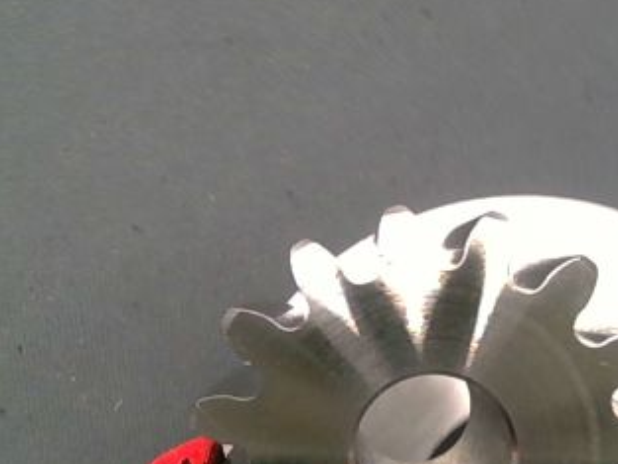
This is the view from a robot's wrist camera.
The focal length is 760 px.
Question: Judging from the image, how far is the spot at x=79, y=172 from the spot at x=70, y=247 in mm?
Answer: roughly 16 mm

Question: Judging from the image, how far is the spot at x=577, y=220 from the spot at x=599, y=103 in mm?
Answer: roughly 29 mm

Question: Judging from the image, how far is the spot at x=0, y=439 from the spot at x=194, y=72 in mm?
Answer: roughly 89 mm

Question: Tell me the distance between the camera and the spot at x=70, y=247. Use mm.
Answer: roughly 166 mm

Question: What's the depth to the spot at x=577, y=220 in mm?
Answer: roughly 164 mm

Question: I want to know how far the spot at x=0, y=439 is from the camera. Use mm.
Answer: roughly 162 mm

Question: Need depth of the spot at x=194, y=72 from the camera. Use mm.
Answer: roughly 170 mm

